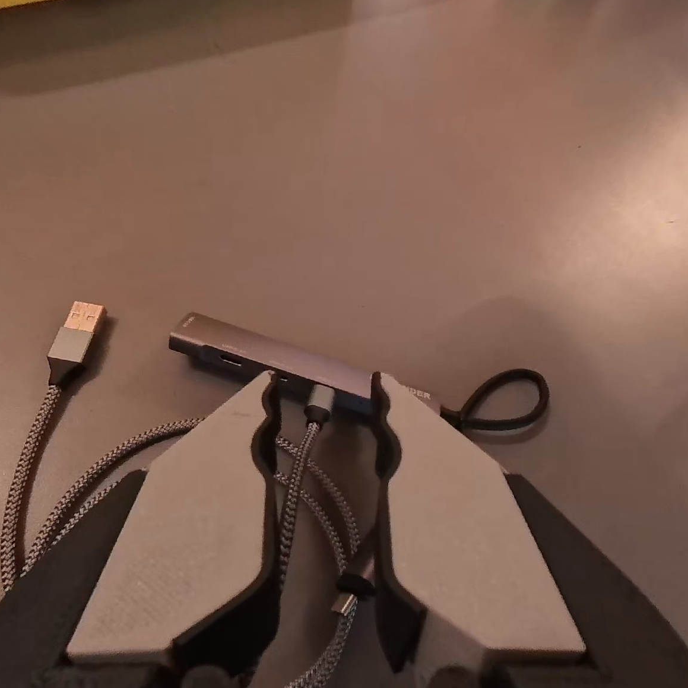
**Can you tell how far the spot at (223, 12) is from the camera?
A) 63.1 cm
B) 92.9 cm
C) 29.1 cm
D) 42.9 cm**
C

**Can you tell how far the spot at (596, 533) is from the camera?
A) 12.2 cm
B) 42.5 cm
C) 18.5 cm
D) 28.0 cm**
C

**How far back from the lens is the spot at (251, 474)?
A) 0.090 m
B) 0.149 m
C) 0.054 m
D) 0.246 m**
A

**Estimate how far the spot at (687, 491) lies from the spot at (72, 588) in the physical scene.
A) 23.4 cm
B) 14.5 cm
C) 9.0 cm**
A

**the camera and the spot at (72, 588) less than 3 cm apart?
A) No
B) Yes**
A

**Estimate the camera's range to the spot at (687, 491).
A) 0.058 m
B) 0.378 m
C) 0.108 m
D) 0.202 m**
D

